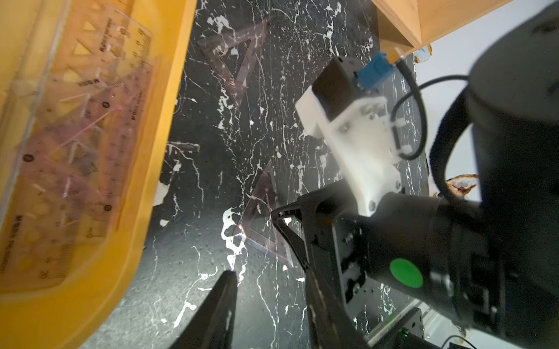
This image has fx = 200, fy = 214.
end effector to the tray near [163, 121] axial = 0.044 m
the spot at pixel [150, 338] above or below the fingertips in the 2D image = Below
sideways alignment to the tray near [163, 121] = Left: 0.059 m
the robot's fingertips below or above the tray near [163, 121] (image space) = Below
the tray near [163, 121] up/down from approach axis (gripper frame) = Up: 0.063 m
